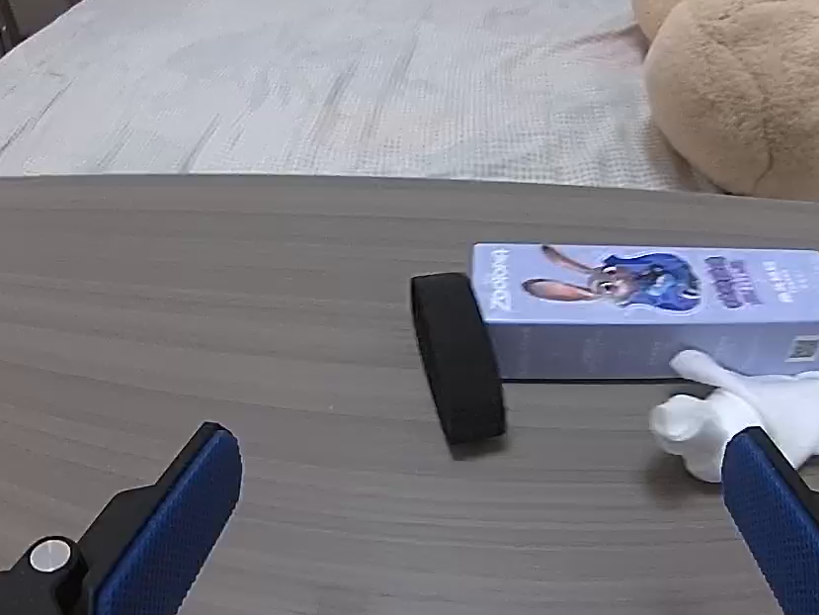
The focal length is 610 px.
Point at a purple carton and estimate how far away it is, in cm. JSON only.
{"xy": [561, 309], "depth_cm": 20.9}
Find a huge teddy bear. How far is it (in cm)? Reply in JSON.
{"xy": [803, 60], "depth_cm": 35.6}
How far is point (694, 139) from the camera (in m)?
0.43
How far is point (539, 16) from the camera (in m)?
0.78
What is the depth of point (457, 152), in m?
0.52
